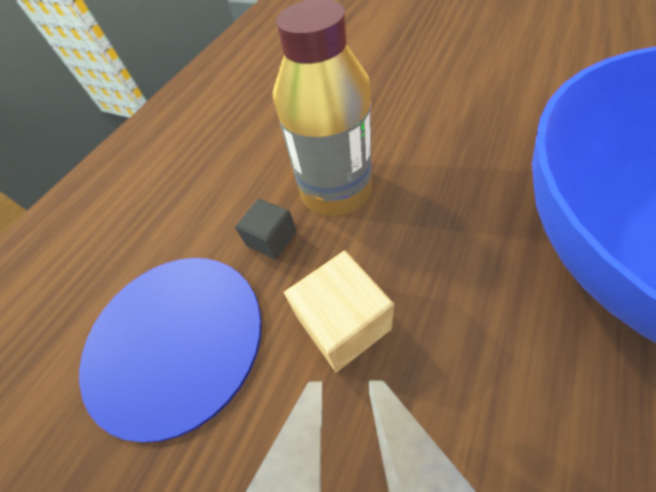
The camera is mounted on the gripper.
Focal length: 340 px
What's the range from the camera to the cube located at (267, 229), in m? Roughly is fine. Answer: 0.20 m
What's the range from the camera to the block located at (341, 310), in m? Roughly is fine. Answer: 0.15 m
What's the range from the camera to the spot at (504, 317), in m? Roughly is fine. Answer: 0.18 m
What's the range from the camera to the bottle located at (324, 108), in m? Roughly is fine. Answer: 0.16 m
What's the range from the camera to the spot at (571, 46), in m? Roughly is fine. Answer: 0.29 m
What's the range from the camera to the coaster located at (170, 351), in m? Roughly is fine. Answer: 0.18 m
